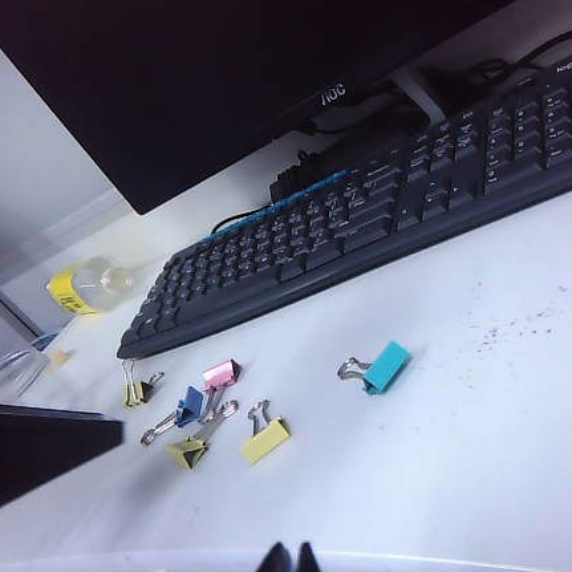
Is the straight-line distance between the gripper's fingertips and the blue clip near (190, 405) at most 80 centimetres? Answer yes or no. yes
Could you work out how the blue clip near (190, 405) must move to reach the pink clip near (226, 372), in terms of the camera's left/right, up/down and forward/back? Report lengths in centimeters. 2.2 centimetres right, 2.1 centimetres up, 0.6 centimetres forward
